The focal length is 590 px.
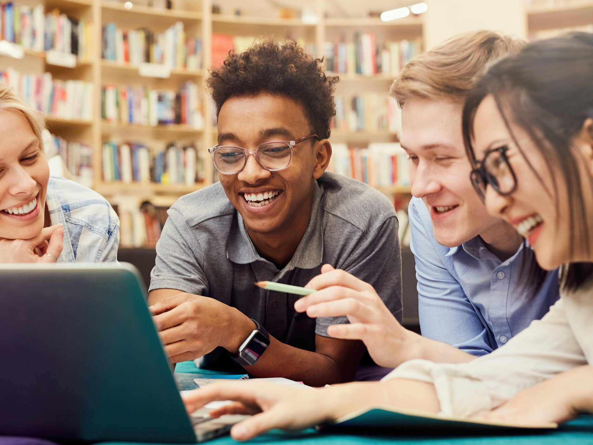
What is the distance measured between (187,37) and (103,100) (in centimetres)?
82

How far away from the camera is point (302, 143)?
1494 mm

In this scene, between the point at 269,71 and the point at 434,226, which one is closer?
the point at 434,226

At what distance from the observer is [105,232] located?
152cm

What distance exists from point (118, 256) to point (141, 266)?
10 cm

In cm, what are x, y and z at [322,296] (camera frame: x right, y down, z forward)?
(4, 11, 86)

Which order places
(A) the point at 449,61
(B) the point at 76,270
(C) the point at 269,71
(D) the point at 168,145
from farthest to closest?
(D) the point at 168,145 > (C) the point at 269,71 > (A) the point at 449,61 > (B) the point at 76,270

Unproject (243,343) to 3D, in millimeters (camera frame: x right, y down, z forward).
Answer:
(-112, 255, 1242)

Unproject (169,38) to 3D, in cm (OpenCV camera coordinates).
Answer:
(-92, -133, 422)

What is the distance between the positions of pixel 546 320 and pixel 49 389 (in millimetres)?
679

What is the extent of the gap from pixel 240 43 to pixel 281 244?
3.16 metres

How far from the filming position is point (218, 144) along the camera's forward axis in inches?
59.2

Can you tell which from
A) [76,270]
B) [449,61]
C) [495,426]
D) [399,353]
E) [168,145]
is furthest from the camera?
[168,145]

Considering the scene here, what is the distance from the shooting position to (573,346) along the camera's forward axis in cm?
85

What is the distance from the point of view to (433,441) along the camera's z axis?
67 cm

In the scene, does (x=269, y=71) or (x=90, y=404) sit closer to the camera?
(x=90, y=404)

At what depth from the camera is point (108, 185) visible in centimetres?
408

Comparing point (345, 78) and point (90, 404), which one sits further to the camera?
point (345, 78)

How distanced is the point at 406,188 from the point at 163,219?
5.76 ft

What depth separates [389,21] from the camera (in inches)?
176

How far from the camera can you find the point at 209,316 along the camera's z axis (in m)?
1.18

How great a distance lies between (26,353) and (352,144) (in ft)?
13.7

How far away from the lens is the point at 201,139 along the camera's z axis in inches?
173
